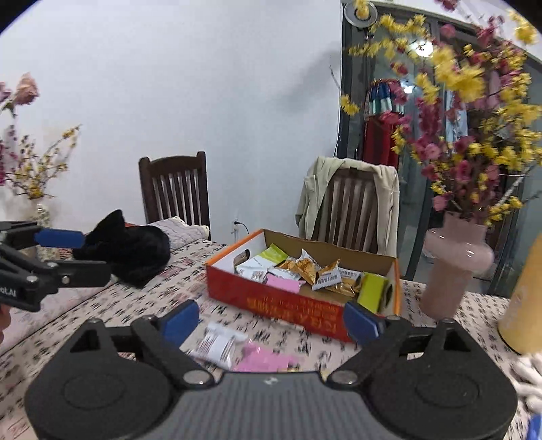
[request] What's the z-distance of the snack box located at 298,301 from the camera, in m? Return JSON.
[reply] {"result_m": 0.360}
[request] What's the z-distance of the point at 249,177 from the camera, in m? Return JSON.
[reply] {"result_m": 1.702}
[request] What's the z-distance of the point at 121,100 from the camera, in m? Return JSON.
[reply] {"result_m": 0.673}
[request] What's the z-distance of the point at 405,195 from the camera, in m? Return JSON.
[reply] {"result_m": 1.793}
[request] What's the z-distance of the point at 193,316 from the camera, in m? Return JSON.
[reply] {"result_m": 0.120}
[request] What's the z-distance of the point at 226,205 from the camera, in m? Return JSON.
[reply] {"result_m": 1.519}
